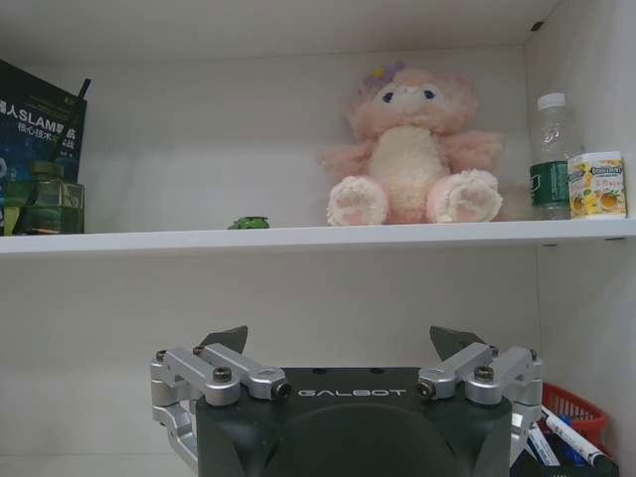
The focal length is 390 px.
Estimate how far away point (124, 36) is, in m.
0.605
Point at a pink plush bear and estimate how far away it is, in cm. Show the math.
Location: (413, 171)
Opposite edges: (337, 147), (501, 142)
Span in pixels = √((501 − 337)² + (147 − 142)²) = 164 px
Physical span ≈ 22.0 cm
Distance = focal length × physical span / span in pixels = 390 × 22.0 / 164 = 52.3 cm
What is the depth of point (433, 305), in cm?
63.9
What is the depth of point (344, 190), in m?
0.449
